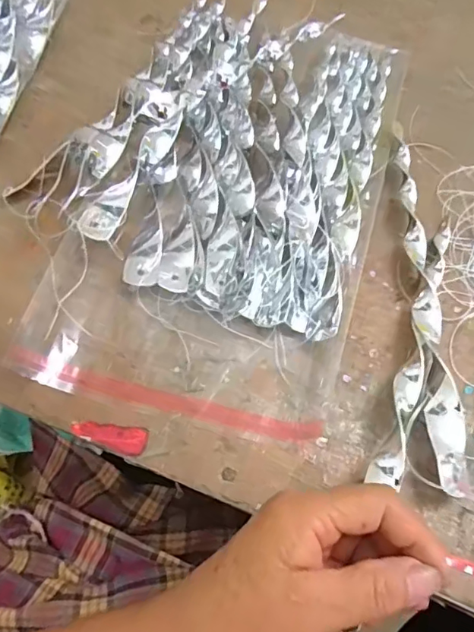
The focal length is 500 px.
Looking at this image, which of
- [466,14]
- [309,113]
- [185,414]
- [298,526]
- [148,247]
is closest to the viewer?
[298,526]

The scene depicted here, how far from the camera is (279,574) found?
0.19 metres

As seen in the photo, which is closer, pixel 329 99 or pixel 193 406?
pixel 193 406

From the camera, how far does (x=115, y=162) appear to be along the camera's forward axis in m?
0.38

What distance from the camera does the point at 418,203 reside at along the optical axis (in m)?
0.39

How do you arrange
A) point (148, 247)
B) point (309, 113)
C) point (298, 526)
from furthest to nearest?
point (309, 113) > point (148, 247) > point (298, 526)

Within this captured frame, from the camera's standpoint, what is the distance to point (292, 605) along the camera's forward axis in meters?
0.19

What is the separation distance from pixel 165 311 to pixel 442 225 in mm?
218

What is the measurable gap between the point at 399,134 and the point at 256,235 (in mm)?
161

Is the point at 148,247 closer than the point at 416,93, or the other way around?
the point at 148,247

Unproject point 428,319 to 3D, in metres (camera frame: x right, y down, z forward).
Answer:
(0.131, 0.002, 0.338)

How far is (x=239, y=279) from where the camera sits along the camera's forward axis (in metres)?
0.35

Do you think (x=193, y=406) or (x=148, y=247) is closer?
(x=193, y=406)

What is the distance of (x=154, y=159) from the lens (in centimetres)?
38.0

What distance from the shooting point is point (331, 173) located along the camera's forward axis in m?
0.39

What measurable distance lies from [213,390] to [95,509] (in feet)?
0.52

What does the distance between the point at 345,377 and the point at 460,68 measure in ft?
1.06

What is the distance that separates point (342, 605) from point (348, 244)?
24.1 cm

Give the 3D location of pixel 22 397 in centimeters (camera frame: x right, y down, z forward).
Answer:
(-13.8, 5.3, 32.6)

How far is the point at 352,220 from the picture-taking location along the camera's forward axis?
368 mm

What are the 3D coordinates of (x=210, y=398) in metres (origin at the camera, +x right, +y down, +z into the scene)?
(-0.018, 0.055, 0.328)

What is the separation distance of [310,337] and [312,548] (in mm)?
156

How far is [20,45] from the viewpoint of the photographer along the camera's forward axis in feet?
1.42
